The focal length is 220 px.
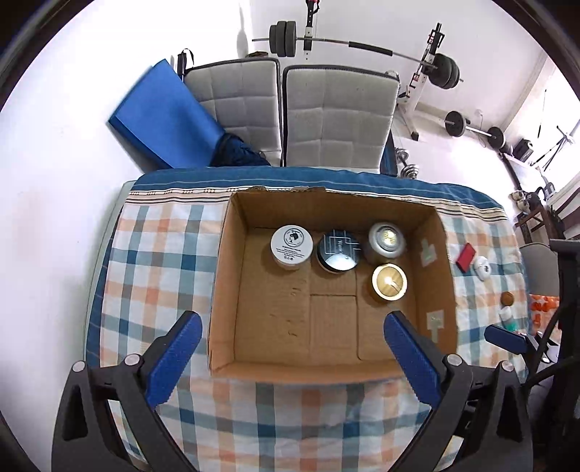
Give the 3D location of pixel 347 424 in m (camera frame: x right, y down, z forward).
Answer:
(0.094, 0.295, 0.276)

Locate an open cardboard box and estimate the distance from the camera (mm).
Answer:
(225,283), 292 mm

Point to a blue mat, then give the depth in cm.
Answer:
[163, 120], 52.4 cm

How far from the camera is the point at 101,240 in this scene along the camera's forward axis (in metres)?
0.43

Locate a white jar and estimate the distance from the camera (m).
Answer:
(292, 246), 0.353 m

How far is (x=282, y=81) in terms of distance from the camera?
55.5cm

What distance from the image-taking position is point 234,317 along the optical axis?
0.33 metres

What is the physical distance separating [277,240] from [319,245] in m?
0.07

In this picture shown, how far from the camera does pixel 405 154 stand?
133.8cm

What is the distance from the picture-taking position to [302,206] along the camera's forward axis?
344 mm

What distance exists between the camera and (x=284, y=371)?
268 millimetres

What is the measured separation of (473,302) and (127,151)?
0.97m

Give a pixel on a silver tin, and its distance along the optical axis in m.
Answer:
[386,238], 0.344 m

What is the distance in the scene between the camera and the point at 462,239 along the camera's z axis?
0.40 m

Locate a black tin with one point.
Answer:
[338,251]

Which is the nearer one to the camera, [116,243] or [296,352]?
[296,352]

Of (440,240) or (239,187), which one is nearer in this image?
(440,240)

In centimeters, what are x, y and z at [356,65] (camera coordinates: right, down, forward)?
(57.6, -159.6, 140.3)

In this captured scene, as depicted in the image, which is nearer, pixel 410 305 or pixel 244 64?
pixel 410 305

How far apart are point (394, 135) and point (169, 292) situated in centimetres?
189.5

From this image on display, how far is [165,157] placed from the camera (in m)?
0.57

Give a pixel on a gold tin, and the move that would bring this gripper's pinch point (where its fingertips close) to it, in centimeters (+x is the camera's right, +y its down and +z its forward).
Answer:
[389,281], offset (16.3, 2.2, 21.1)

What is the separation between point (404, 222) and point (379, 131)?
51.8 centimetres
